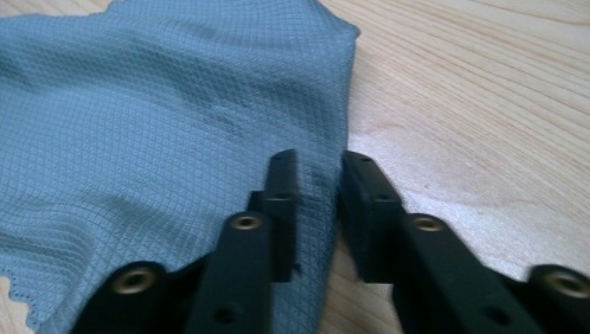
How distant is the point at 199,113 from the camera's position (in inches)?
4.61

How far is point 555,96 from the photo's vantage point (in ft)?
0.400

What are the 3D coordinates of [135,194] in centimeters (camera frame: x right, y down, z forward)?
(-5.4, 0.9, 10.2)

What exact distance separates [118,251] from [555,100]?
0.554 feet

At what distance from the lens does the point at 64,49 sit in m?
0.128

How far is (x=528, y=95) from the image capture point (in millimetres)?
123

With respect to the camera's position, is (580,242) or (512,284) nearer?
(512,284)

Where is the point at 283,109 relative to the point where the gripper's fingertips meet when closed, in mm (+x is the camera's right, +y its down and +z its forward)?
(-13, -27, -4)

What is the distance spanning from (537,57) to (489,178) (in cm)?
6.4

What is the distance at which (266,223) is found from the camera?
0.229ft

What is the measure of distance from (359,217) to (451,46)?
0.341ft

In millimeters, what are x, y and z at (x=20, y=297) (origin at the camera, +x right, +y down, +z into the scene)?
(-83, 39, 91)

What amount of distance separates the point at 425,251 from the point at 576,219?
3.26 inches

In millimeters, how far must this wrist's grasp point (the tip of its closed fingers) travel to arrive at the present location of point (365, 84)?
51

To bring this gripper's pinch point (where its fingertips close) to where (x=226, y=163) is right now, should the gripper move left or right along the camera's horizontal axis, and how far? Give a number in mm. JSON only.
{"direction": "left", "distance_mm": 32}

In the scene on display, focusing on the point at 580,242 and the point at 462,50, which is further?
the point at 462,50

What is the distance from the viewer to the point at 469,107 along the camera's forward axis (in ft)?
0.403

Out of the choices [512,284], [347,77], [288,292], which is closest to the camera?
[512,284]

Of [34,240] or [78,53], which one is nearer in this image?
[34,240]

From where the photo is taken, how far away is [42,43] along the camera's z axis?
5.08 inches

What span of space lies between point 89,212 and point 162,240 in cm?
2.7

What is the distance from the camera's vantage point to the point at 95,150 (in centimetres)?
11.3

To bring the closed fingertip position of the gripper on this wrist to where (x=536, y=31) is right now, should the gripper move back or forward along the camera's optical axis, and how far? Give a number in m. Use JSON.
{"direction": "forward", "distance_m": 0.023}

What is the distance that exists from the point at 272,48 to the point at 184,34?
0.038 meters

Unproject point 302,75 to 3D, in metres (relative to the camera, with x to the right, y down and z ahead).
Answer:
(0.003, -0.032, 0.107)

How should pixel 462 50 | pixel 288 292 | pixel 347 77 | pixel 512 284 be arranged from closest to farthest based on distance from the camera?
pixel 512 284 → pixel 288 292 → pixel 347 77 → pixel 462 50

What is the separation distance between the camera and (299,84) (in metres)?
0.106
